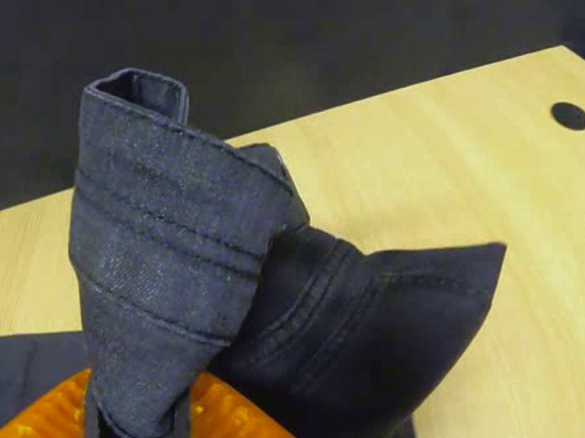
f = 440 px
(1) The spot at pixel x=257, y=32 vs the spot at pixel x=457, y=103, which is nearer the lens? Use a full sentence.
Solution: Of the two, the spot at pixel x=257, y=32 and the spot at pixel x=457, y=103, the one nearest the camera is the spot at pixel x=257, y=32.
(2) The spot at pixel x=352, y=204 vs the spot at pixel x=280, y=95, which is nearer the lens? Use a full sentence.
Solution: Of the two, the spot at pixel x=352, y=204 and the spot at pixel x=280, y=95, the one nearest the camera is the spot at pixel x=352, y=204.
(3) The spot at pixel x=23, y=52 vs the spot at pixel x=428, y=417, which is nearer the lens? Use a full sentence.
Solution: Of the two, the spot at pixel x=23, y=52 and the spot at pixel x=428, y=417, the one nearest the camera is the spot at pixel x=428, y=417.
